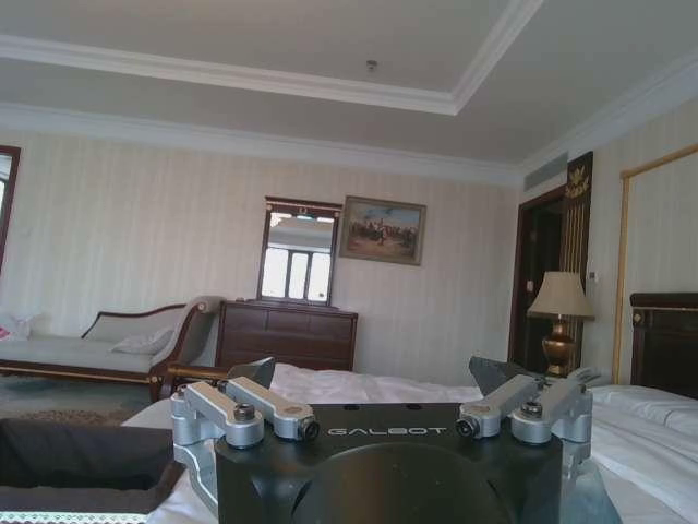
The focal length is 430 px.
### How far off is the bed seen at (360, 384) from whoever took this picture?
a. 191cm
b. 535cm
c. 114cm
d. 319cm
a. 191cm

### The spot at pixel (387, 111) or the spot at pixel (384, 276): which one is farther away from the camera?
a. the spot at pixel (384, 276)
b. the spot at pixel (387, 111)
a. the spot at pixel (384, 276)

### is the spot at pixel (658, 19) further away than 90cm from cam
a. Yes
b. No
a. Yes

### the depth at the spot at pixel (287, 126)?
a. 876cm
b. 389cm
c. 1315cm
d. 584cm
b. 389cm

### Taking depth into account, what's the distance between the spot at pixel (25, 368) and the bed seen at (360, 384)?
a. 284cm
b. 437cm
a. 284cm

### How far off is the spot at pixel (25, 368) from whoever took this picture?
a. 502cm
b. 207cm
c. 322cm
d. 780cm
c. 322cm

